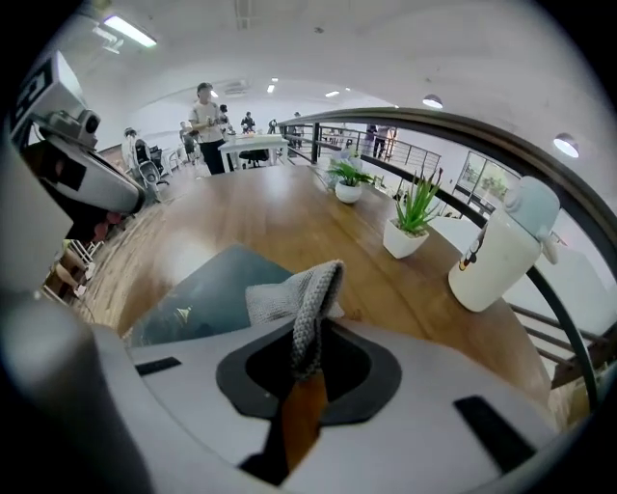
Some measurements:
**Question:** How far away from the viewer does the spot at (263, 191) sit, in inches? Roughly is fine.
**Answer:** ~14 in.

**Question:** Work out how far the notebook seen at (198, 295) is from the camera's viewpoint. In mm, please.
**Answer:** ~129 mm.

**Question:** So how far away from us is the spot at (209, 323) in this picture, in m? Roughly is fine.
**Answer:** ~0.11 m.

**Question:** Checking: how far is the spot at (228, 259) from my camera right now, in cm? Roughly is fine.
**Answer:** ~17 cm.

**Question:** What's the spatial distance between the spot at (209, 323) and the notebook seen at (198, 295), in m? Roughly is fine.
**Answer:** ~0.04 m.

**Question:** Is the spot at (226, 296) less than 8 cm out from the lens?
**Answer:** No.

